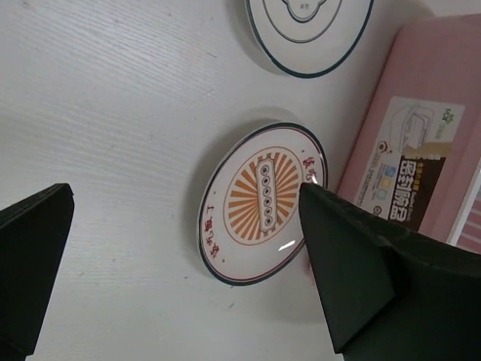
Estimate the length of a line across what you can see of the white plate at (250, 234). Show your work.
Real size: about 17.5 cm
Opposite edges: (229, 283), (290, 123)
Size in the image = sqrt((290 - 229)^2 + (283 - 123)^2) = 171 px
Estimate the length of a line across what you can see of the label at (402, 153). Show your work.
Real size: about 7.7 cm
Opposite edges: (375, 143), (441, 169)
Size in the image = sqrt((441 - 375)^2 + (169 - 143)^2) = 71 px
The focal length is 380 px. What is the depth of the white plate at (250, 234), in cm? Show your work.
Distance = focal length * real size / size in the image = 380 * 17.5 / 171 = 38.9 cm
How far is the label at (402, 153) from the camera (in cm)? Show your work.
Distance = focal length * real size / size in the image = 380 * 7.7 / 71 = 41.2 cm
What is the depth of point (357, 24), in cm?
40.4
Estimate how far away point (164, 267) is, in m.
0.359
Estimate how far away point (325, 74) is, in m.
0.387
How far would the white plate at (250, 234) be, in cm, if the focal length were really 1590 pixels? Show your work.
Distance = focal length * real size / size in the image = 1590 * 17.5 / 171 = 162.7 cm
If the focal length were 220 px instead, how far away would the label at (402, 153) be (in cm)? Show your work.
Distance = focal length * real size / size in the image = 220 * 7.7 / 71 = 23.9 cm
